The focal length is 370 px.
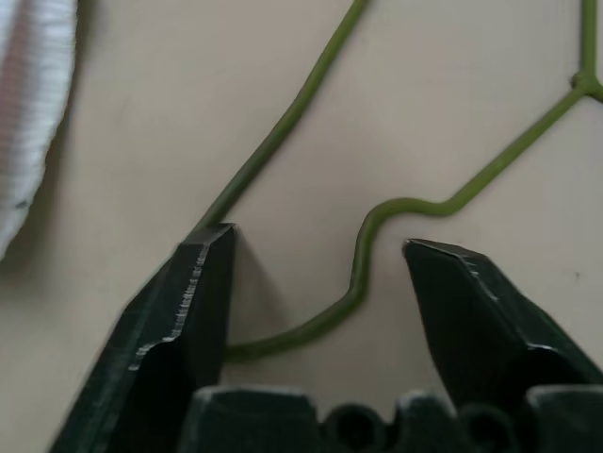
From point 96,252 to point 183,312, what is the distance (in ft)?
0.16

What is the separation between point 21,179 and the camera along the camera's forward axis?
9.3cm

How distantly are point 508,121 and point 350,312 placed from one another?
3.15 inches

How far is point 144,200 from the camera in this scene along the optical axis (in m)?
0.10

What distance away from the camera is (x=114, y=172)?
0.10 m

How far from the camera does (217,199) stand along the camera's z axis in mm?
102

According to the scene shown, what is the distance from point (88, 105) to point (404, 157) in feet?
0.30

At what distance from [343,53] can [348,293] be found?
7.3 cm

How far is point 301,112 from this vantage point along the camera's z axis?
0.11m

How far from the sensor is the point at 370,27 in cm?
11.8

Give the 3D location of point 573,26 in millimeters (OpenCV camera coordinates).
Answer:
(95, -69, 129)

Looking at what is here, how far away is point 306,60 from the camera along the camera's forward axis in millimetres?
113

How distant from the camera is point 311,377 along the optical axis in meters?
0.10

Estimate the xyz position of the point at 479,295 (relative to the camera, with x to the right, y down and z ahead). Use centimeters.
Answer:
(3.3, 1.3, 6.7)

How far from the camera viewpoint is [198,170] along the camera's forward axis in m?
0.10

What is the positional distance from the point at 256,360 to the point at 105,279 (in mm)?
45

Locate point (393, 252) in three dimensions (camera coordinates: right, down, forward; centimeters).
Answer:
(2.7, 0.8, 10.7)

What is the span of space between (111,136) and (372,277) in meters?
0.08
